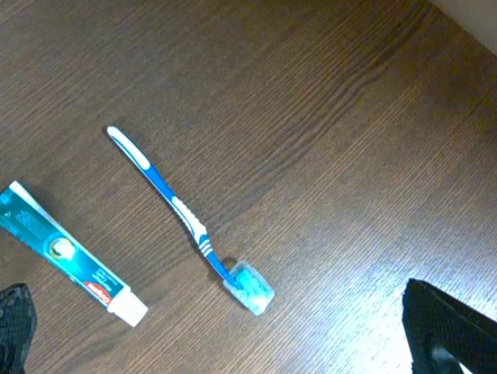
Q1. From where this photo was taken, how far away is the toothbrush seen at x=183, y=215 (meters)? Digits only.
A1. 0.287

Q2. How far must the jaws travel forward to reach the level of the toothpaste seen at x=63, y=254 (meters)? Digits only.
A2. 0.145

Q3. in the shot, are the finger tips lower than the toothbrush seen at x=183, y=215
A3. yes

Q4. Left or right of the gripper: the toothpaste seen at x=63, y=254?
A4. left

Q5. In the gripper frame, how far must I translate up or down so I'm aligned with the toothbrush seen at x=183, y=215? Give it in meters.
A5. down by 0.081

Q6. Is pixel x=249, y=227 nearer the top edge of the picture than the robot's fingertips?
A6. yes

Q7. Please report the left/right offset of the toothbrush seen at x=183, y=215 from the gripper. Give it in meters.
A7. left by 0.020

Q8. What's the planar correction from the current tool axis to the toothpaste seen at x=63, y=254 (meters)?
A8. left by 0.107 / down by 0.096

